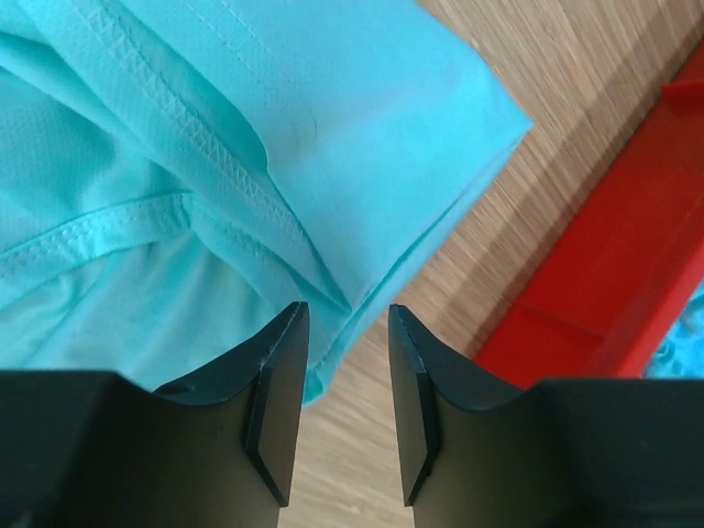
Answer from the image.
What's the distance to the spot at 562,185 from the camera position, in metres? About 0.232 metres.
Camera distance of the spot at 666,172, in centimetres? About 20.9 centimetres.
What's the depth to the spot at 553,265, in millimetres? About 229 millimetres.
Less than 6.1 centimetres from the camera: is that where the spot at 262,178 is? No.
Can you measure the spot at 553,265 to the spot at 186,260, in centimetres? About 18.3 centimetres.
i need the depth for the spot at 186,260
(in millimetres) About 152 millimetres.
